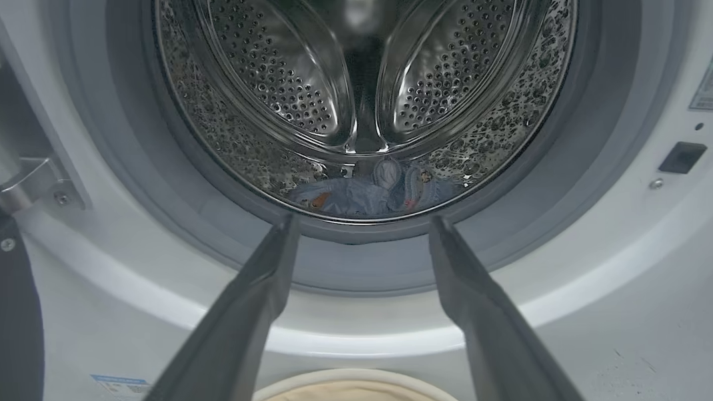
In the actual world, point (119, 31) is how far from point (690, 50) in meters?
0.292
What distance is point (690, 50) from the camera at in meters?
0.149
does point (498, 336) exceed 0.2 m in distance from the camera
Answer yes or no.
no
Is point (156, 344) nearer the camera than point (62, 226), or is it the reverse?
point (62, 226)
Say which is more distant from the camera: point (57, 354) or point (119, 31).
point (57, 354)
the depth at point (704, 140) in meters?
0.183
